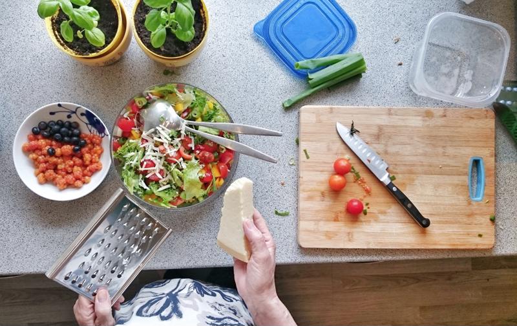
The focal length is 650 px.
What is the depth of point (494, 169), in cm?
120.1
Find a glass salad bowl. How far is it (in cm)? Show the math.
Pixel: (172, 151)
Edges: (132, 97), (209, 200)
Span in the image = sqrt((209 - 132)**2 + (200 - 97)**2) = 129 px
Physical span ~ 22.4 cm
Depth = focal length * physical span / span in the image = 650 * 22.4 / 129 = 112.9 cm
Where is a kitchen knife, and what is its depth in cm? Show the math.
Pixel: (379, 171)
Edges: (337, 122), (427, 226)
Span in the image = sqrt((427 - 337)**2 + (226 - 122)**2) = 138 px
Physical span ~ 24.8 cm
Depth = focal length * physical span / span in the image = 650 * 24.8 / 138 = 116.8 cm
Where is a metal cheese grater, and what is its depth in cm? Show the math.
Pixel: (110, 249)
Edges: (67, 287), (150, 215)
Span in the image = sqrt((150 - 67)**2 + (287 - 215)**2) = 110 px
Physical span ~ 18.8 cm
Depth = focal length * physical span / span in the image = 650 * 18.8 / 110 = 111.1 cm
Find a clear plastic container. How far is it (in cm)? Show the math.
Pixel: (461, 60)
Edges: (409, 77), (508, 44)
Span in the image = sqrt((508 - 409)**2 + (77 - 44)**2) = 104 px
Physical span ~ 19.6 cm
Depth = focal length * physical span / span in the image = 650 * 19.6 / 104 = 122.5 cm
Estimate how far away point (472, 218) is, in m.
1.193
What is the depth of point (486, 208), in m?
1.194
